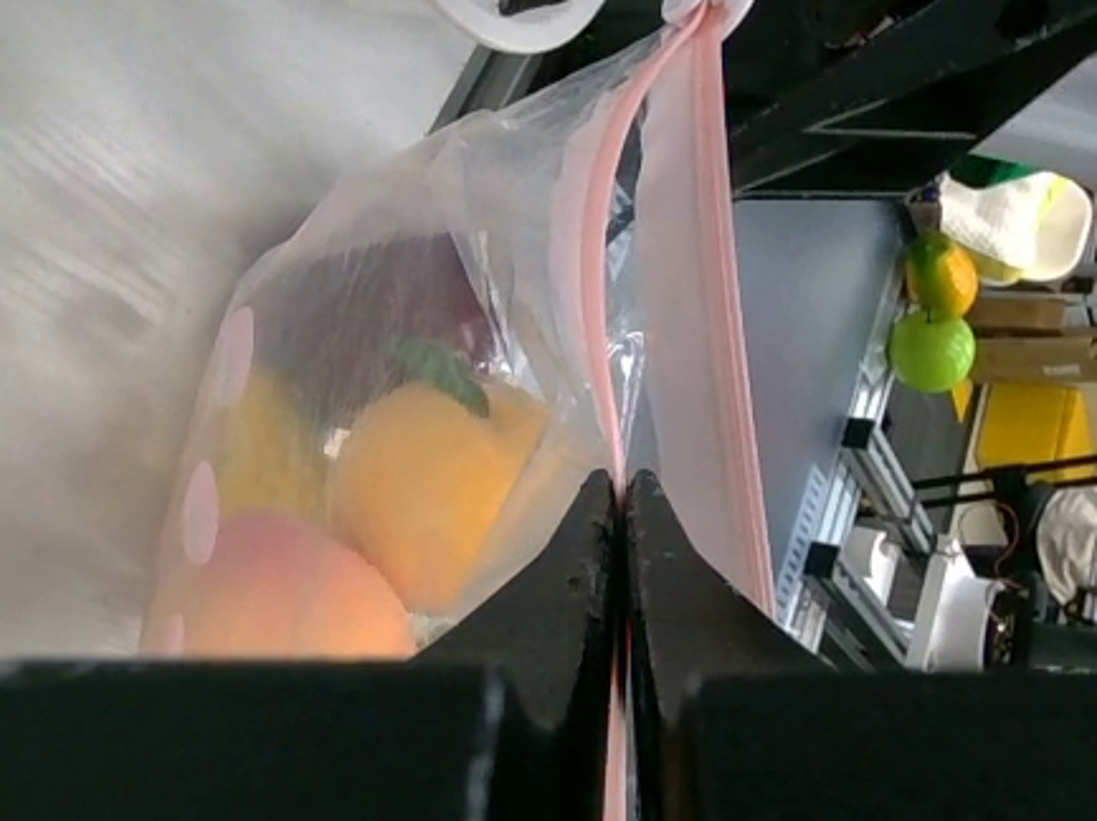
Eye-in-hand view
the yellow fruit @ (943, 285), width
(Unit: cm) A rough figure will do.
8 centimetres
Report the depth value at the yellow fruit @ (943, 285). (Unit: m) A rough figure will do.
0.93 metres
